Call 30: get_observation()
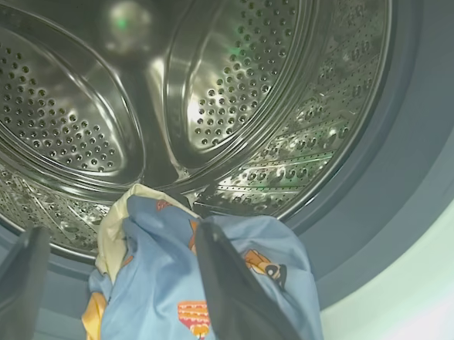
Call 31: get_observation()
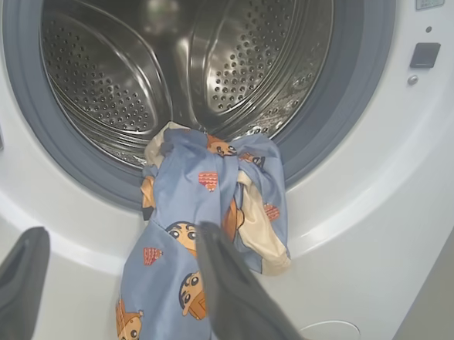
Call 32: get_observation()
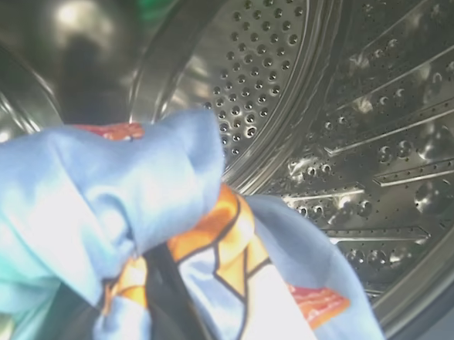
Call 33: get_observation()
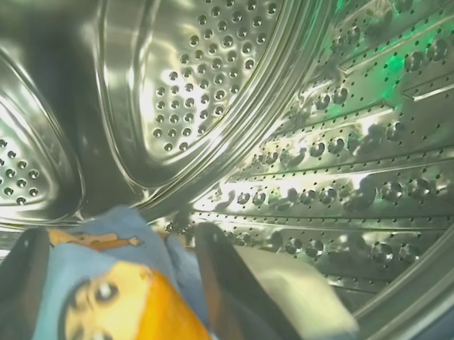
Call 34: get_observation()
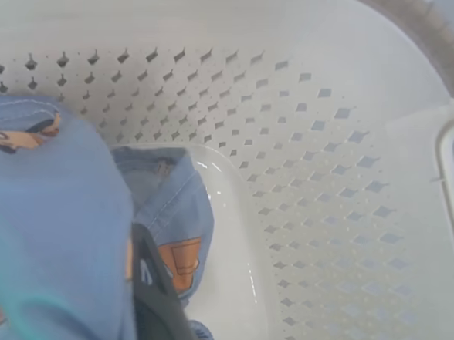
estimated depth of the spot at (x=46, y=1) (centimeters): 10.5
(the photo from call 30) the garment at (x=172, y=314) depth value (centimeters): 19.9
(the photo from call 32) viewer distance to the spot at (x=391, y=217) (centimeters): 33.1
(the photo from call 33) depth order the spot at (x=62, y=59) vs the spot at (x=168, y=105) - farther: spot at (x=168, y=105)
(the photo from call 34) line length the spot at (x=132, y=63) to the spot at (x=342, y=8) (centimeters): 7.4
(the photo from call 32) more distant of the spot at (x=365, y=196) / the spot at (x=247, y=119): spot at (x=247, y=119)
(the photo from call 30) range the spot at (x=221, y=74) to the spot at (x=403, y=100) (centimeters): 32.9
